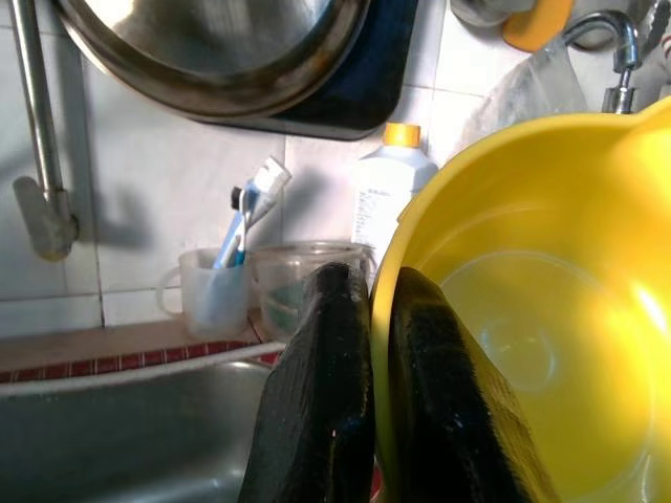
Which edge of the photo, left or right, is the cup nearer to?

left

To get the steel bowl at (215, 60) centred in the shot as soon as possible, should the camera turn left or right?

left

